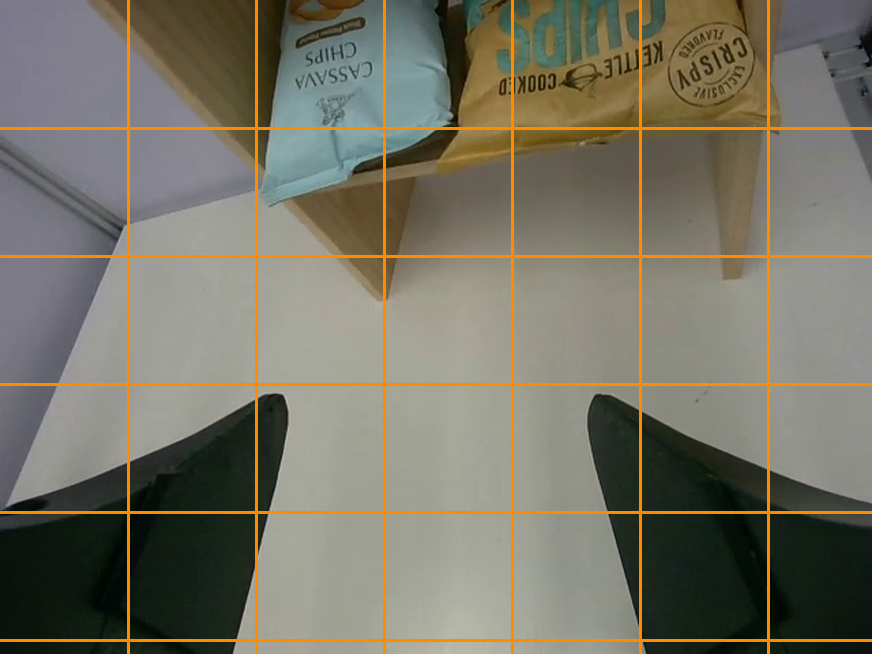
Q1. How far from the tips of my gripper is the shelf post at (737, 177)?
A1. 35.3 cm

